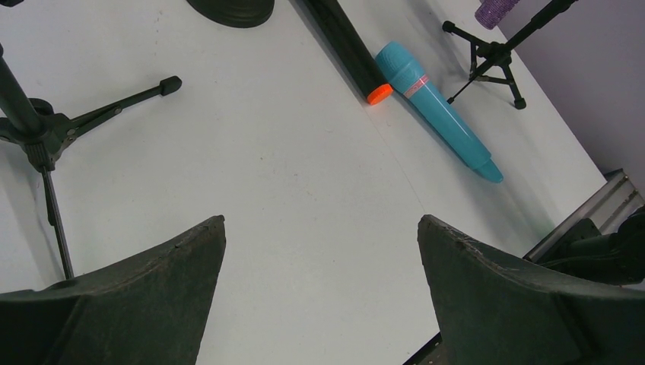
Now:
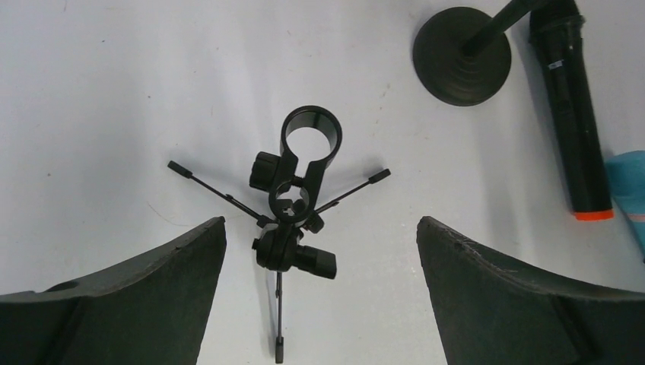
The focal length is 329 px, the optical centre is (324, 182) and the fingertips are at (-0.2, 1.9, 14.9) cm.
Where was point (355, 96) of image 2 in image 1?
[125, 21]
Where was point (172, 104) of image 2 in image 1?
out of view
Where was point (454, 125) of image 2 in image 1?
[239, 43]
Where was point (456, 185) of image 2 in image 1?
[257, 91]
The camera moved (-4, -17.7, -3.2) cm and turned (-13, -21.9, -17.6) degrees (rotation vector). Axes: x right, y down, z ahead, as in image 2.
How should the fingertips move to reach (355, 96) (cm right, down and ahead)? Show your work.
In image 1: (125, 21)
Lens distortion: small
With the camera's turn undone = (125, 21) rotated by (13, 21.9, 17.6) degrees = (319, -95)
Disparity in y = -95 - 96 = -191 px
Pixels from centre = -95 - 182 = -277 px
Depth = (focal length * move down - pixels from centre * move ahead) / disparity = (329 * (-17.7) - (-277) * (-3.2)) / (-191) = (-5823.3 - 886.4) / (-191) = -6709.7 / (-191) = 35.1 cm
Right of the camera = (x - centre x) * depth / focal length = (355 - 324) * 35.1 / 329 = 3.3 cm
Down from the camera = (y - centre y) * depth / focal length = (96 - 182) * 35.1 / 329 = -9.2 cm
From the fingertips = (right, down, depth) - fingertips = (3.3, -9.2, 35.1) - (-0.2, 1.9, 14.9) = (3.5, -11.1, 20.2) cm
Between the fingers? no
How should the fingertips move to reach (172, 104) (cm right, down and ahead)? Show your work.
In image 1: out of view, so can't triangulate
Depth ~ 32.5 cm
Right of the camera ~ -15.2 cm
Down from the camera ~ -7.8 cm
From the fingertips = (right, down, depth) - fingertips = (-15.2, -7.8, 32.5) - (-0.2, 1.9, 14.9) = (-15.0, -9.7, 17.6) cm
Between the fingers? no
